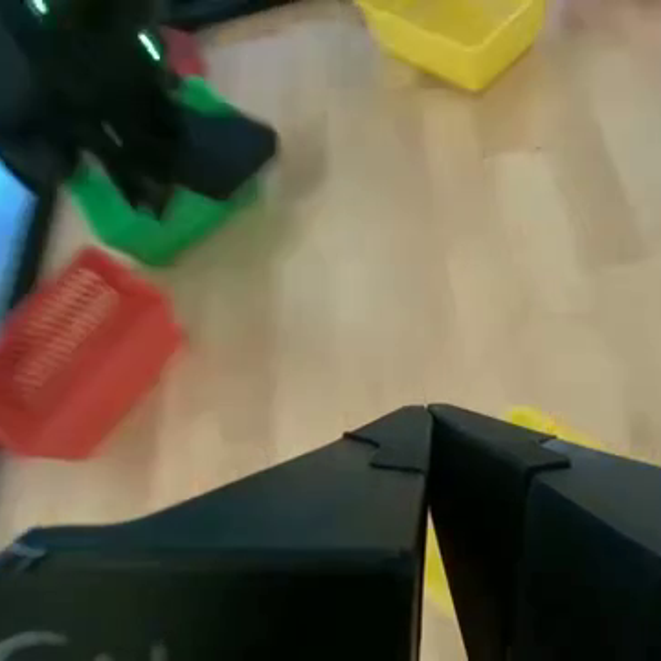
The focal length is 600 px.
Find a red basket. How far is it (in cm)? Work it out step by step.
Location: (65, 369)
Opposite edges: (15, 311), (125, 411)
Apparent size = sqrt((125 - 15)**2 + (411 - 311)**2) = 149 px
Actual size ~ 12.2 cm
Distance = focal length * actual size / apparent size = 600 * 12.2 / 149 = 49.1 cm
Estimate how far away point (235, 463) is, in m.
0.428
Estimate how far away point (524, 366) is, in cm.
41.0
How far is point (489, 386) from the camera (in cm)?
40.9
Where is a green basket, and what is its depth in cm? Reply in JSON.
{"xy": [151, 237], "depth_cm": 50.7}
